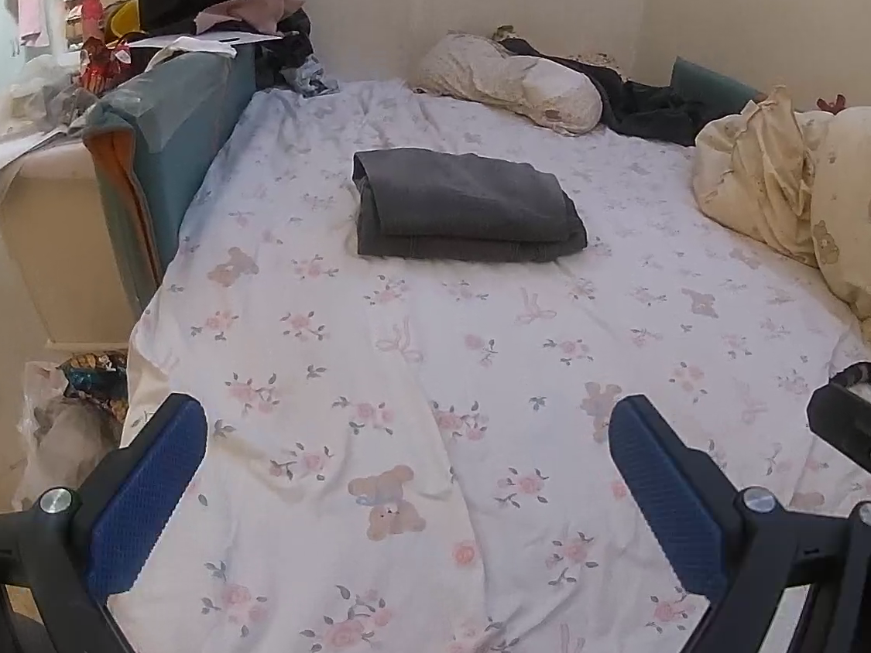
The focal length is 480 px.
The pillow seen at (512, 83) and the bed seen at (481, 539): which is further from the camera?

the pillow

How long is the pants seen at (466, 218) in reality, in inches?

11.6 in

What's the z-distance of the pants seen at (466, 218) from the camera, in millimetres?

579 mm

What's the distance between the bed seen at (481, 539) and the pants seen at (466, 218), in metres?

0.382 m

